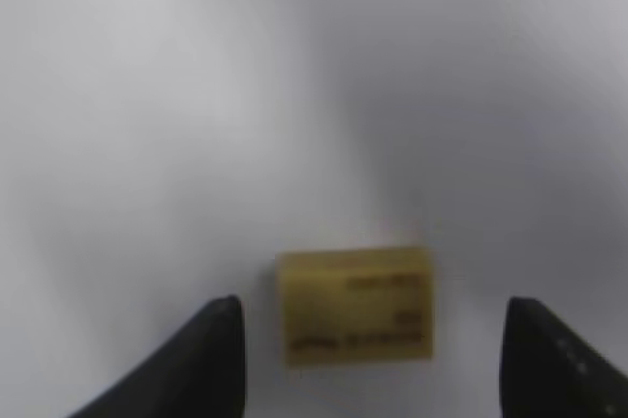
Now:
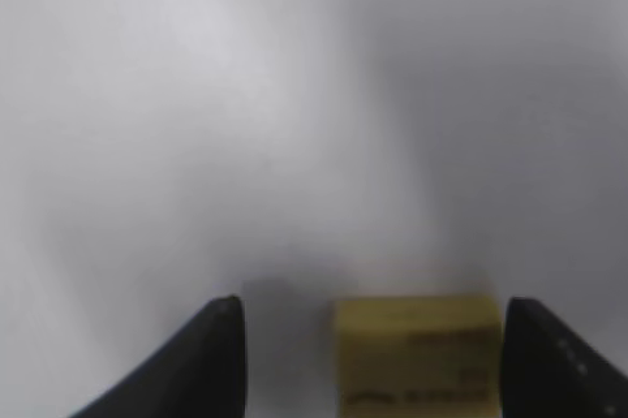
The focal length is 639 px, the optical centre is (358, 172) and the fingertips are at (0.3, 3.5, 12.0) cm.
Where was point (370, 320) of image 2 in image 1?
[312, 271]
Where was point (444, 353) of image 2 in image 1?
[381, 299]
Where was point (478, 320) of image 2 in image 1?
[412, 269]
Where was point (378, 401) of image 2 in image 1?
[322, 346]
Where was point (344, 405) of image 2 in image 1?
[290, 351]
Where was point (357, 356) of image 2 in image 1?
[301, 306]
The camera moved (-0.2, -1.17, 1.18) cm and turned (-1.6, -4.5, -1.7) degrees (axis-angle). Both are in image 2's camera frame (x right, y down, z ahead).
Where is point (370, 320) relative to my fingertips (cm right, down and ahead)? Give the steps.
Match in image 1: (312, 271)
Lens distortion: small
Without the rotation = (312, 271) rotated by (1.6, 4.5, 1.7) degrees = (360, 252)
Disparity in y = 252 − 320 = -68 px
Pixels from centre = 252 − 172 = 80 px
Depth = (focal length × move down − pixels from centre × move ahead) ÷ disparity = (639 × (-1.17) − 80 × 1.18) ÷ (-68) = (-747.63 − 94.4) ÷ (-68) = -842.03 ÷ (-68) = 12.4 cm
Right of the camera = (x − centre x) × depth ÷ focal length = (370 − 358) × 12.4 ÷ 639 = 0.2 cm
Down from the camera = (y − centre y) × depth ÷ focal length = (320 − 172) × 12.4 ÷ 639 = 2.9 cm
Offset = (right, down, depth) − fingertips = (0.2, 2.9, 12.4) − (0.3, 3.5, 12.0) = (-0.1, -0.6, 0.4) cm
Between the fingers? maybe
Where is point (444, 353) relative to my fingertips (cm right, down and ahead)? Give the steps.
Match in image 1: (381, 299)
Lens distortion: small
Without the rotation = (381, 299) rotated by (1.6, 4.5, 1.7) degrees = (428, 283)
Disparity in y = 283 − 353 = -70 px
Pixels from centre = 283 − 172 = 111 px
Depth = (focal length × move down − pixels from centre × move ahead) ÷ disparity = (639 × (-1.17) − 111 × 1.18) ÷ (-70) = (-747.63 − 130.98) ÷ (-70) = -878.61 ÷ (-70) = 12.6 cm
Right of the camera = (x − centre x) × depth ÷ focal length = (444 − 358) × 12.6 ÷ 639 = 1.7 cm
Down from the camera = (y − centre y) × depth ÷ focal length = (353 − 172) × 12.6 ÷ 639 = 3.6 cm
Offset = (right, down, depth) − fingertips = (1.7, 3.6, 12.6) − (0.3, 3.5, 12.0) = (1.4, 0.1, 0.6) cm
Between the fingers? maybe
